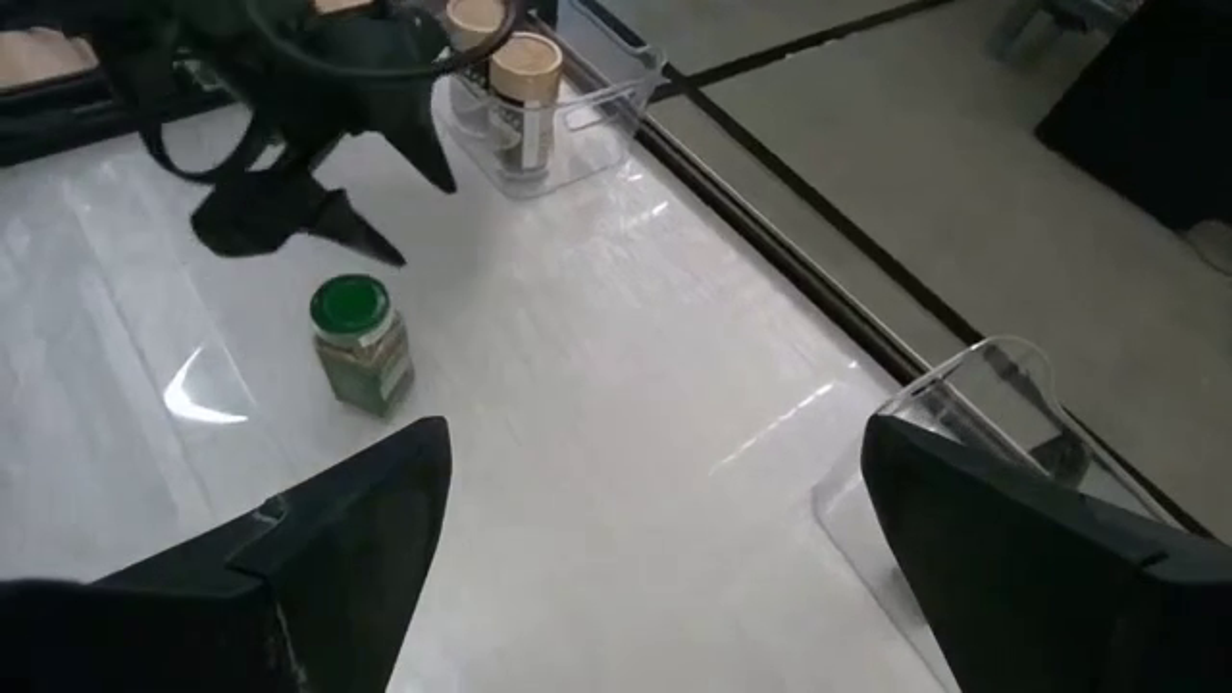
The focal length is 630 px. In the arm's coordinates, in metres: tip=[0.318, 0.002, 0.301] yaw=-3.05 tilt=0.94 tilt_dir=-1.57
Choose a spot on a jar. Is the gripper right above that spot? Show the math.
Jar: pixel (360, 345)
Spot straight below the gripper: (568, 661)
Error right in the picture ≈ -0.136 m
Error up in the picture ≈ 0.160 m
Picture right, in the arm's axes = (cos(yaw), sin(yaw)) = (cos(-3.05), sin(-3.05)) = (-0.996, -0.091)
Picture up, in the arm's axes = (-sin(yaw), cos(yaw)) = (0.091, -0.996)
Move = error right × picture right + error up × picture up = -0.136 × (-0.996, -0.091) + 0.160 × (0.091, -0.996) = (0.150, -0.147) m
Goal = tip + move = (0.318, 0.002) + (0.150, -0.147) = (0.468, -0.145) m
Length of the move = √(0.150² + (-0.147)²) = 0.210 m
Lined up (within 0.02 m)? 0.210 ≥ 0.02, so no
